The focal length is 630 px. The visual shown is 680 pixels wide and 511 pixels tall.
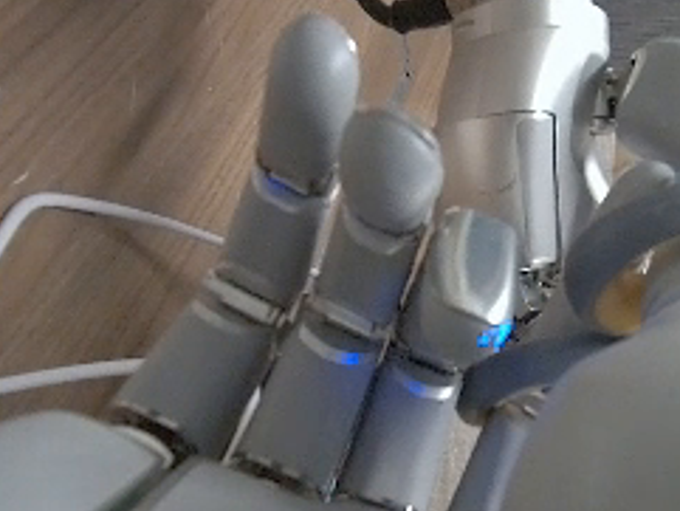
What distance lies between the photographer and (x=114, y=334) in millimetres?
280

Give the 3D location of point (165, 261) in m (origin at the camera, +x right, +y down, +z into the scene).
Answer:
(-0.075, 0.005, 0.308)

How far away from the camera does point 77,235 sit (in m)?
0.261

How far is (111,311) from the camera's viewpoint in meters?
0.278

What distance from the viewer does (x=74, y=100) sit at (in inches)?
10.20

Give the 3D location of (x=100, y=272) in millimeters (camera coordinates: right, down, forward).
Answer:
(-90, 9, 272)

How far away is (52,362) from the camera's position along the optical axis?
252 millimetres

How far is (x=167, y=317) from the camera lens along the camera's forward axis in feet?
1.028

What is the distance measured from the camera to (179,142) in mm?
316

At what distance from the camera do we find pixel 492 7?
21.7 centimetres

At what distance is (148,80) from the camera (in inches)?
11.60
